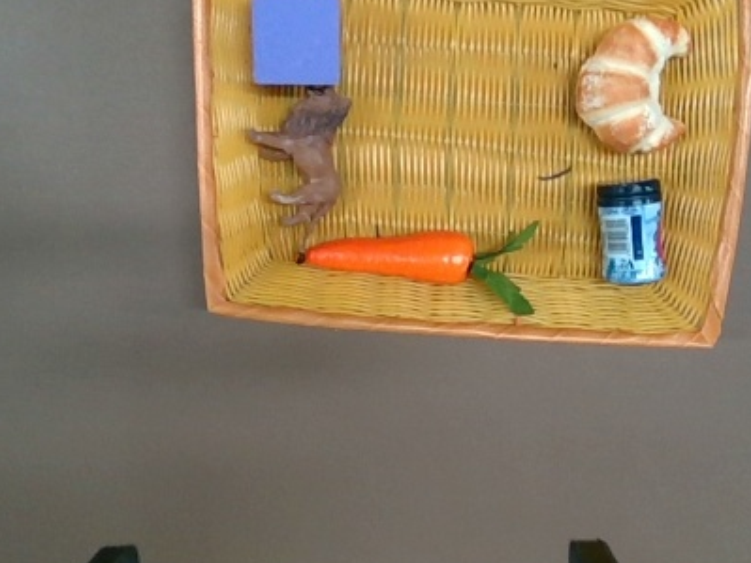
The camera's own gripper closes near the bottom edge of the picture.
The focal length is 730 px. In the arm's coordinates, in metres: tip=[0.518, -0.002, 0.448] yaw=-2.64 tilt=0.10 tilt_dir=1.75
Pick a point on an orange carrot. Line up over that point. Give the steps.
Orange carrot: pixel (435, 257)
Spot straight below the gripper: (402, 256)
Gap right in the picture ~ 0.026 m
Gap up in the picture ~ -0.001 m
Picture right, in the arm's axes = (cos(yaw), sin(yaw)) = (cos(-2.64), sin(-2.64)) = (-0.877, -0.481)
Picture up, in the arm's axes = (-sin(yaw), cos(yaw)) = (0.481, -0.877)
Move = gap right * picture right + gap up * picture up = 0.026 * (-0.877, -0.481) + (-0.001) * (0.481, -0.877) = (-0.023, -0.012) m
Target = tip + move = (0.518, -0.002) + (-0.023, -0.012) = (0.495, -0.014) m
Length of the move = sqrt((-0.023)**2 + (-0.012)**2) = 0.026 m
Lined up before moving (within 0.02 m)? 0.026 >= 0.02, so no
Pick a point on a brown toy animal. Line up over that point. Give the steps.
Brown toy animal: pixel (315, 117)
Spot straight below the gripper: (402, 256)
Gap right in the picture ~ -0.062 m
Gap up in the picture ~ 0.105 m
Picture right, in the arm's axes = (cos(yaw), sin(yaw)) = (cos(-2.64), sin(-2.64)) = (-0.877, -0.481)
Picture up, in the arm's axes = (-sin(yaw), cos(yaw)) = (0.481, -0.877)
Move = gap right * picture right + gap up * picture up = -0.062 * (-0.877, -0.481) + 0.105 * (0.481, -0.877) = (0.105, -0.062) m
Target = tip + move = (0.518, -0.002) + (0.105, -0.062) = (0.623, -0.064) m
Length of the move = sqrt(0.105**2 + (-0.062)**2) = 0.122 m
Lined up before moving (within 0.02 m)? 0.122 >= 0.02, so no
